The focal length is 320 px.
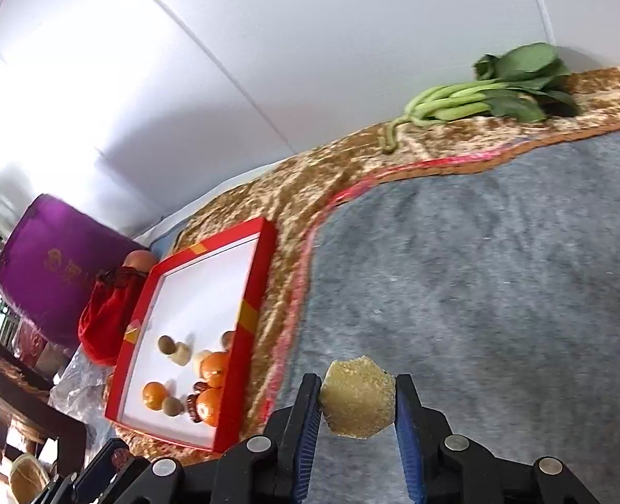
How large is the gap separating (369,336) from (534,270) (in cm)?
13.1

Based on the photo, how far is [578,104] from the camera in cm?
22.1

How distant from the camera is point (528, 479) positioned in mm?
50

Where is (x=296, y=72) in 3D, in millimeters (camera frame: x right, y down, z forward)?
(-25, -236, 372)

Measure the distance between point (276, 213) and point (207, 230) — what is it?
0.511ft

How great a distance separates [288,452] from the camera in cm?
7.2

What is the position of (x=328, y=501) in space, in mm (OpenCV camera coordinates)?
(6, 158, 158)

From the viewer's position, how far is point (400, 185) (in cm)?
28.0

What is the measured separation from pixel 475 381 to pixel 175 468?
165mm

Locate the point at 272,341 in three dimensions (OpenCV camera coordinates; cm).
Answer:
(-3.6, 8.1, 28.5)

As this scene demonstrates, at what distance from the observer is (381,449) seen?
0.168 m

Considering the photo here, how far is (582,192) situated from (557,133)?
3.02 inches

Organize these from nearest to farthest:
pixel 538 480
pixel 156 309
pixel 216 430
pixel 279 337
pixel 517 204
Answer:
pixel 538 480 → pixel 517 204 → pixel 216 430 → pixel 279 337 → pixel 156 309

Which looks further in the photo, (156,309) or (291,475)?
(156,309)

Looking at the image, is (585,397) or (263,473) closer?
(263,473)

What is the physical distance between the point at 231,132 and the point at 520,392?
50.5 cm

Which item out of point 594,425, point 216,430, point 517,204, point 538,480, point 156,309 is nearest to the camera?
point 538,480

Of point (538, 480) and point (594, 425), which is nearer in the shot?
point (538, 480)

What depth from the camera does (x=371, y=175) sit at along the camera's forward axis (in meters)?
0.314

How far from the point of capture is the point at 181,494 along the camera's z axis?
5.8 cm

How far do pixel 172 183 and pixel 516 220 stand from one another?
2.060 feet

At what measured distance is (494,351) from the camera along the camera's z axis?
163 mm

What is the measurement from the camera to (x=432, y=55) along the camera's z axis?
300 millimetres
